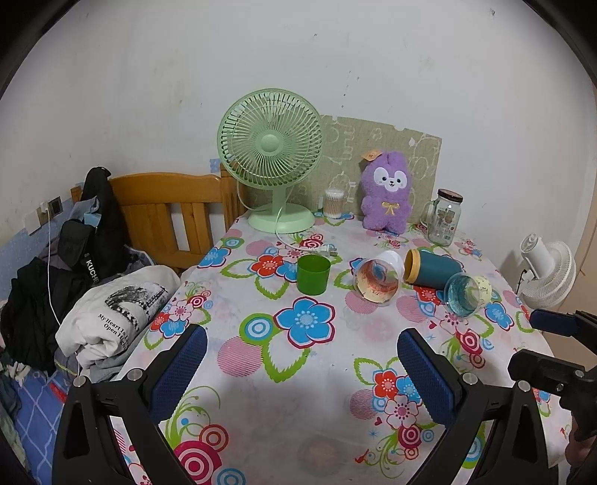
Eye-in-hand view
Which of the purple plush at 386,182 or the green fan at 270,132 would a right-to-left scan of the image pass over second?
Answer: The green fan
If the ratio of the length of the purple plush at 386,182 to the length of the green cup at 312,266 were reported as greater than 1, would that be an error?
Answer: No
